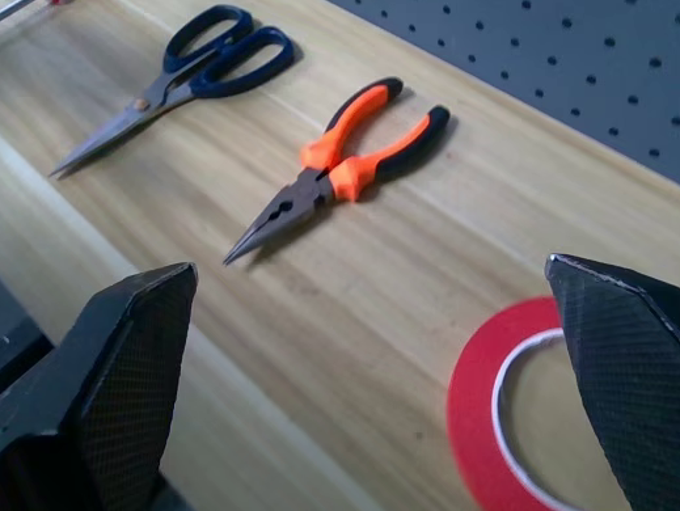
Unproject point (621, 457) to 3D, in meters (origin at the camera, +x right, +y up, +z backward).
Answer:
(0.043, -0.031, -0.080)

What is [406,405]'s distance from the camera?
0.232m

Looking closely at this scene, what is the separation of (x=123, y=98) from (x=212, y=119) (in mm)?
68

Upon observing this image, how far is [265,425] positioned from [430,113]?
0.655 feet

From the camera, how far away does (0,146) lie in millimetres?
316

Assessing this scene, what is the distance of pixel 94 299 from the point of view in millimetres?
79

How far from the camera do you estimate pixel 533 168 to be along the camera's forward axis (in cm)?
29.5

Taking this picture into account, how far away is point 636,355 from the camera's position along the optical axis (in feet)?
0.250

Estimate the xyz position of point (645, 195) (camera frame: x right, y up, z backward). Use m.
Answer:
(0.167, 0.033, -0.284)

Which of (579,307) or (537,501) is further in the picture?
(537,501)

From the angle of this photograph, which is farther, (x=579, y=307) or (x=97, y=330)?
(x=579, y=307)

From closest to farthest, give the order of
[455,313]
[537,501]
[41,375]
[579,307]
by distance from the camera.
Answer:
[41,375], [579,307], [537,501], [455,313]

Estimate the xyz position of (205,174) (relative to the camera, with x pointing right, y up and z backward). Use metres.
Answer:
(-0.080, 0.048, -0.299)

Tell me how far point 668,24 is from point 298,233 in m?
0.209

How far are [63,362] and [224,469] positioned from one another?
175mm

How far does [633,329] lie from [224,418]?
0.192 metres

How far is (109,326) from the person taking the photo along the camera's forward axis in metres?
0.069

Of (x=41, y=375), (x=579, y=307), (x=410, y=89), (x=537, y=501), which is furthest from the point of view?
(x=410, y=89)

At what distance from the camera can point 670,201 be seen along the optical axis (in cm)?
28.1

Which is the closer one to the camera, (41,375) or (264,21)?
(41,375)

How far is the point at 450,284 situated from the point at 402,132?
0.104m

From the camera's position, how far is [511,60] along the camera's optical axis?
1.033ft

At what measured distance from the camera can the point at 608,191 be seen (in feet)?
0.936
